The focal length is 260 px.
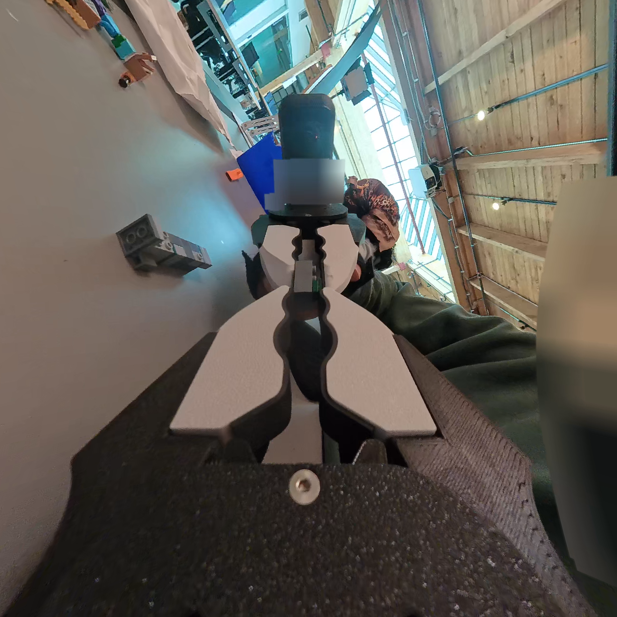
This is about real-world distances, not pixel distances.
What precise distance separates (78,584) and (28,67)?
9.52 inches

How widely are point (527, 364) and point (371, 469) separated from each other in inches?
15.47

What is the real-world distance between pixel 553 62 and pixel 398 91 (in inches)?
92.91

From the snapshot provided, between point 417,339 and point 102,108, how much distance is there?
1.513 ft

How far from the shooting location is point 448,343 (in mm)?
418

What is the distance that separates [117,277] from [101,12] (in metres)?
0.281

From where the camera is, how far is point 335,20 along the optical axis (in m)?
4.994

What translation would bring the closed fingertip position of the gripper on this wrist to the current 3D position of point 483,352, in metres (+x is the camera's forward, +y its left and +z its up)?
(0.232, -0.255, -0.073)

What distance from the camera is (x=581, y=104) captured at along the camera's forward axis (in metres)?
2.419

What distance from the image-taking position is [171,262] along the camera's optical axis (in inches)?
7.15

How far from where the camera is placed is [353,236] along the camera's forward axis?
0.638 ft

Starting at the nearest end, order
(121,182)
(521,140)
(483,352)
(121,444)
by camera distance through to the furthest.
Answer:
1. (121,444)
2. (121,182)
3. (483,352)
4. (521,140)

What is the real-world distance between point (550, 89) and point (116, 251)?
417.9cm

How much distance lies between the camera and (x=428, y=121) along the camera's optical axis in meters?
4.355

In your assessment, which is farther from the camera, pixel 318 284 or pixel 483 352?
pixel 483 352

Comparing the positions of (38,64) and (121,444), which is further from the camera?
(38,64)

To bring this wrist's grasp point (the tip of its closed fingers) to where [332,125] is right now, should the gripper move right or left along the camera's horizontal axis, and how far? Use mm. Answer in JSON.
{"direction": "right", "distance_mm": 20}

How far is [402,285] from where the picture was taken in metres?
0.498

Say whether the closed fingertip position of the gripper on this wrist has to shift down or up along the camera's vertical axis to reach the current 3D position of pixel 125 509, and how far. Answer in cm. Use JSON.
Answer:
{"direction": "down", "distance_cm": 4.7}

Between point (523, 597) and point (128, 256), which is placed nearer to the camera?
point (523, 597)

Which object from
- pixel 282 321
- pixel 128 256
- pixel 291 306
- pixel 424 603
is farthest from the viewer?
pixel 128 256

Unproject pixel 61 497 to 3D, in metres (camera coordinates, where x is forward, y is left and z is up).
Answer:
(0.084, 0.080, -0.061)

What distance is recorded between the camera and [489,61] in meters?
3.128

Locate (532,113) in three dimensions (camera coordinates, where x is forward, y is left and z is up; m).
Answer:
(2.911, -2.517, 2.195)

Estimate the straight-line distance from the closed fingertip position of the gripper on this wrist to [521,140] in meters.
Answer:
4.566

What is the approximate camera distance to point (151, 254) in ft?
0.533

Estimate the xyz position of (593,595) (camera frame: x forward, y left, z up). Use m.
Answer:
(0.181, -0.199, -0.201)
